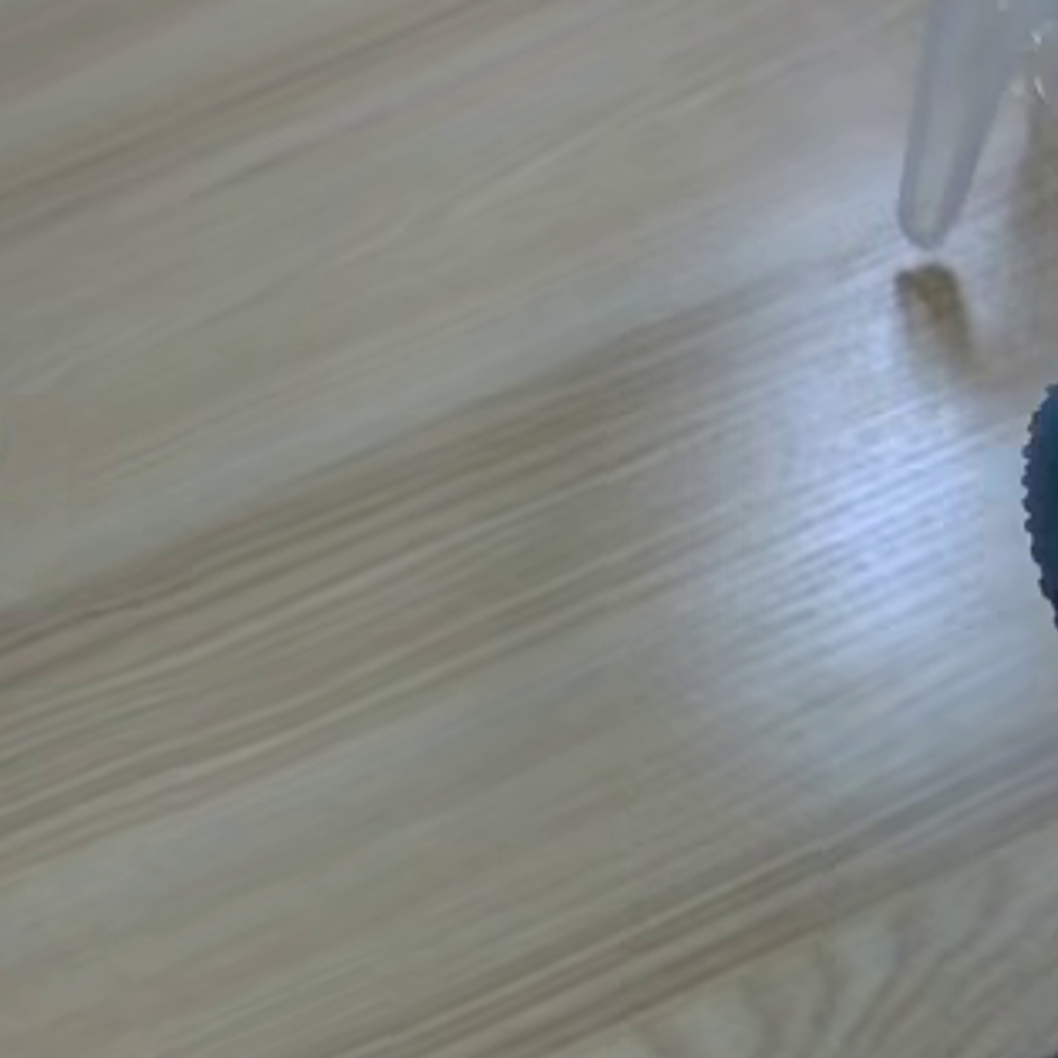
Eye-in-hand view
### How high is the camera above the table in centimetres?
Approx. 31 centimetres.

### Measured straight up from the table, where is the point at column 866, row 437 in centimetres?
Approx. 0 centimetres.

